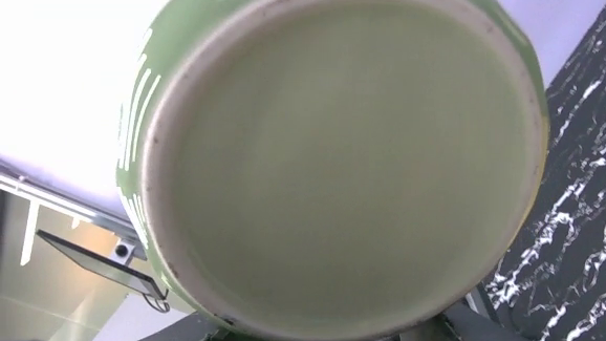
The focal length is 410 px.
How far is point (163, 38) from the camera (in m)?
0.069
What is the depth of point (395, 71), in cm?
7.0
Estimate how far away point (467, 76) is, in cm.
7.1
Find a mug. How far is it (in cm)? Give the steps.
Pixel: (333, 123)
Edge pixels: (118, 154), (544, 154)
Span in the image = 544 − 118 = 426 px
Physical span ≈ 8.0 cm
Depth = focal length × physical span / span in the image = 410 × 8.0 / 426 = 7.7 cm
